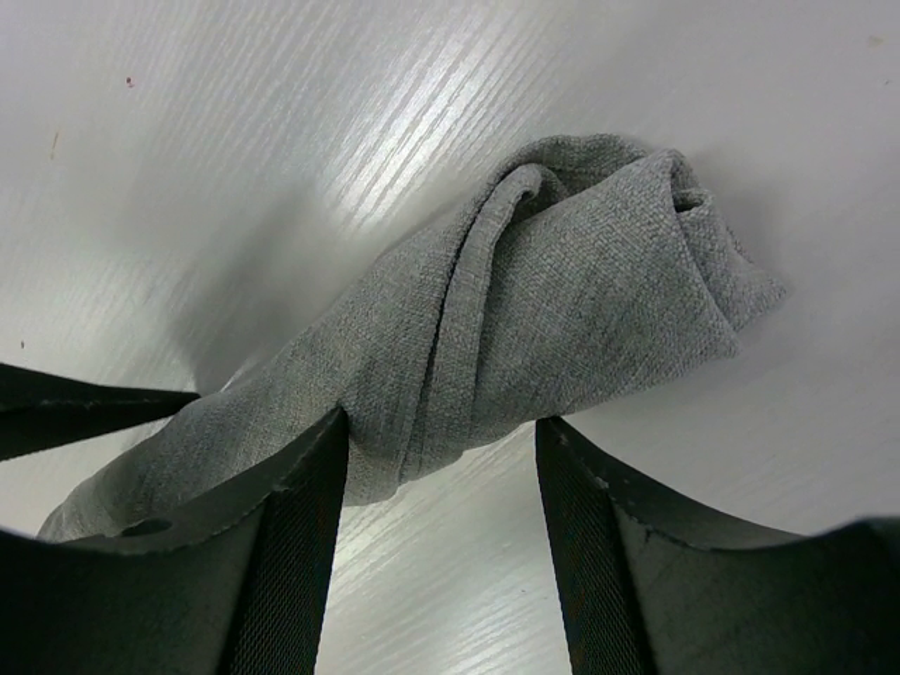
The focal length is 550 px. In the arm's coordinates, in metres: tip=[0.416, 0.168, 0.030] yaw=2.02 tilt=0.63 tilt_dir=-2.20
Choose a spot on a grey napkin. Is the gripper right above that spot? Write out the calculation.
Grey napkin: at (592, 274)
Going straight down, the gripper lands at: (440, 415)
Offset right in the image ≈ 0.038 m
Offset up in the image ≈ 0.042 m
Image right, in the arm's axes = (cos(yaw), sin(yaw)) = (cos(2.02), sin(2.02)) = (-0.434, 0.901)
Image up, in the arm's axes = (-sin(yaw), cos(yaw)) = (-0.901, -0.434)
Move = offset right · image right + offset up · image up = 0.038 · (-0.434, 0.901) + 0.042 · (-0.901, -0.434) = (-0.054, 0.016) m
Goal = tip + move = (0.416, 0.168) + (-0.054, 0.016) = (0.362, 0.184) m
Distance to move = √((-0.054)² + 0.016²) = 0.056 m
Lined up (within 0.02 m)? 0.056 ≥ 0.02, so no
